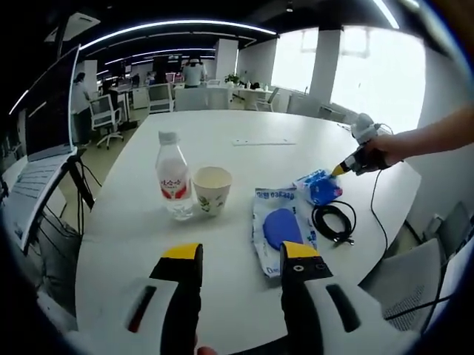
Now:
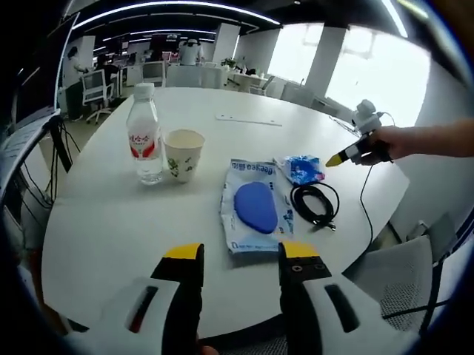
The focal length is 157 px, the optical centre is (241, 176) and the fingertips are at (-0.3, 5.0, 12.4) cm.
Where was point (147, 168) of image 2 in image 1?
[178, 206]
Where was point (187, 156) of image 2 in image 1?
[218, 194]
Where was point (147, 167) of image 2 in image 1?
[177, 205]
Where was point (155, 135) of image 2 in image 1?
[186, 178]
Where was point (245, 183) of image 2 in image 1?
[271, 211]
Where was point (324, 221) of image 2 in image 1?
[343, 237]
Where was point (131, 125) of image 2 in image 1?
[160, 168]
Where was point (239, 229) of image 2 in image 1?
[271, 255]
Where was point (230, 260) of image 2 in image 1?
[266, 283]
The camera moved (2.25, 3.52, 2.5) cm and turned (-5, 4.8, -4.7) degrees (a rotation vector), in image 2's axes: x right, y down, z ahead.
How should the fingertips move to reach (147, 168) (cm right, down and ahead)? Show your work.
Same point in image 1: (178, 206)
Lens distortion: too large to triangulate
Depth by eye ≈ 22.9 cm
Right of the camera ≈ -15.8 cm
Down from the camera ≈ -1.2 cm
Offset = (right, down, depth) − fingertips = (-15.8, -1.2, 22.9) − (-0.3, 5.0, 12.4) = (-15.5, -6.2, 10.5) cm
Would the fingertips close on that exact spot? no
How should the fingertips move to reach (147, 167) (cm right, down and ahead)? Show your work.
Same point in image 1: (177, 205)
Lens distortion: too large to triangulate
Depth by eye ≈ 22.6 cm
Right of the camera ≈ -15.8 cm
Down from the camera ≈ -1.5 cm
Offset = (right, down, depth) − fingertips = (-15.8, -1.5, 22.6) − (-0.3, 5.0, 12.4) = (-15.5, -6.5, 10.2) cm
Would the fingertips close on that exact spot? no
